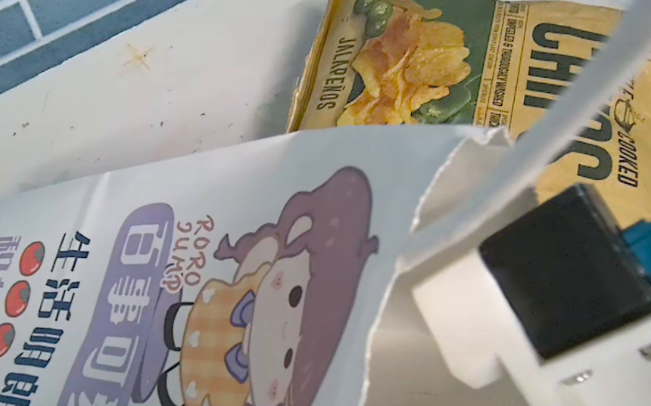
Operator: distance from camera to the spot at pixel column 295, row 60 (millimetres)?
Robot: About 472 millimetres.
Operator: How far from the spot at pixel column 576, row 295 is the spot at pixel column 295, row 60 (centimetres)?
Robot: Just about 38.7 centimetres.
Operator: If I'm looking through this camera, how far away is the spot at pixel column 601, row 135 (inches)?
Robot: It's roughly 13.5 inches from the lens.
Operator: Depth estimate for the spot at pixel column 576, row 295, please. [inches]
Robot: It's about 4.6 inches away.
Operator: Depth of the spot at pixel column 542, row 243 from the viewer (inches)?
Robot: Depth: 4.8 inches.
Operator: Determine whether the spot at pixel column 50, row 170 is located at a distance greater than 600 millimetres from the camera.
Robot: No.
